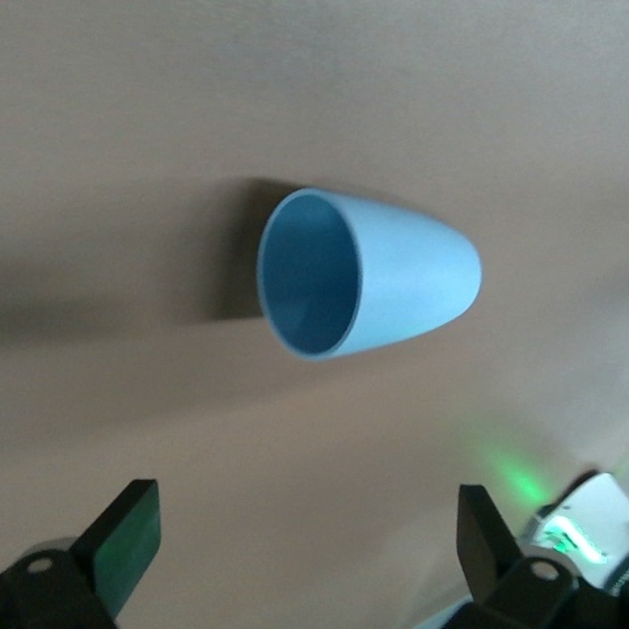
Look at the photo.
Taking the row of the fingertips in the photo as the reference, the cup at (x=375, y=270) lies above it.
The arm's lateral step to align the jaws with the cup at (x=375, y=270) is 2.5 centimetres to the right.
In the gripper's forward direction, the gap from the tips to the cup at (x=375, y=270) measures 5.7 centimetres.
